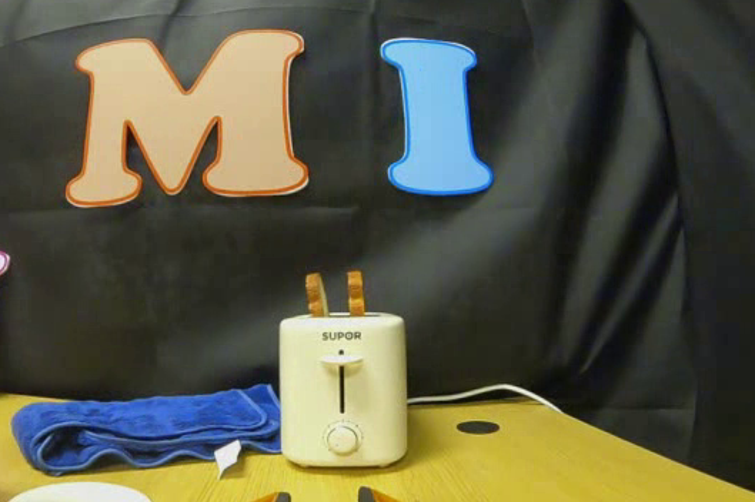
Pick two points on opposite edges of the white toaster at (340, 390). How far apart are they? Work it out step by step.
True size: about 14.2 cm
Edges: (279, 390), (406, 390)
Size in the image = 406 - 279 = 127 px
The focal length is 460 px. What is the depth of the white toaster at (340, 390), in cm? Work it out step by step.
Distance from the camera = focal length * true size / size in the image = 460 * 14.2 / 127 = 51.4 cm
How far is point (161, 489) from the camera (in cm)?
41.6
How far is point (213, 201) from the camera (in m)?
0.742
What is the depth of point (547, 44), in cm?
75.0
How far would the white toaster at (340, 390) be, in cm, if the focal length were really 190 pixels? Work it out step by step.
Distance from the camera = focal length * true size / size in the image = 190 * 14.2 / 127 = 21.2 cm
